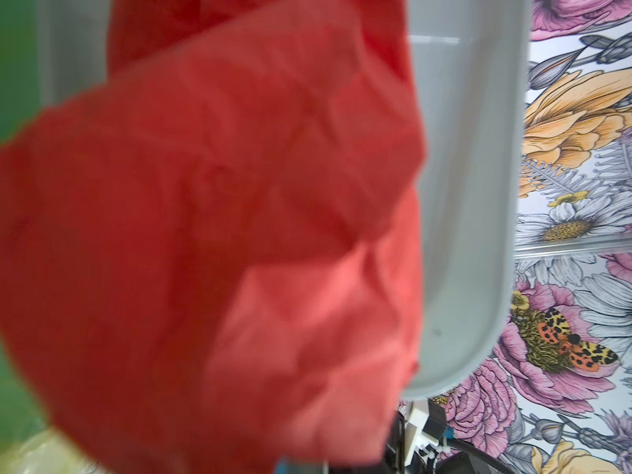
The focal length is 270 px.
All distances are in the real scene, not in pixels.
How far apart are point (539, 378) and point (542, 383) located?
0.012 metres

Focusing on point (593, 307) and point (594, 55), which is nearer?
point (594, 55)

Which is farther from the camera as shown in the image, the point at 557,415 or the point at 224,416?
the point at 557,415

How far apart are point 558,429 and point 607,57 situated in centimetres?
81.3

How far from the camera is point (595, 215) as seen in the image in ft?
2.473

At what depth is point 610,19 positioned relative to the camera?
353 mm

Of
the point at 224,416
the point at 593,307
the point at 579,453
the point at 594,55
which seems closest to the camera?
the point at 224,416

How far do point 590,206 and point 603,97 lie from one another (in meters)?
0.374

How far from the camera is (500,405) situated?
2.686ft

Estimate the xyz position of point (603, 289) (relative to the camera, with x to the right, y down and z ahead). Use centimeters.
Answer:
(79.4, 13.4, 82.1)

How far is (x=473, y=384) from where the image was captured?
0.860m

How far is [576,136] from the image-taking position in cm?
51.6

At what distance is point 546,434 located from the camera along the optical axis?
0.764 m

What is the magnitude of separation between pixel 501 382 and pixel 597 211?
496mm

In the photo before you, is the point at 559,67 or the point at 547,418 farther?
the point at 547,418

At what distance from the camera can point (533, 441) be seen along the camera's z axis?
77.0 cm

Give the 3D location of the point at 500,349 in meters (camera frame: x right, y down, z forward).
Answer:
(0.549, 0.315, 0.863)

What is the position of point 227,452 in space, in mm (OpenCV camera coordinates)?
(-23, 51, 67)

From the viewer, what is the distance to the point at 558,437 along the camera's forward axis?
2.478 feet

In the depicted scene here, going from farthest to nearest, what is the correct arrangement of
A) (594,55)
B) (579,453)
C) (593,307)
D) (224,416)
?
(593,307)
(579,453)
(594,55)
(224,416)

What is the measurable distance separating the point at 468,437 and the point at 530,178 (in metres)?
0.687

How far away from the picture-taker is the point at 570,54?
0.388 m

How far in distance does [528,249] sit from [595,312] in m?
0.208
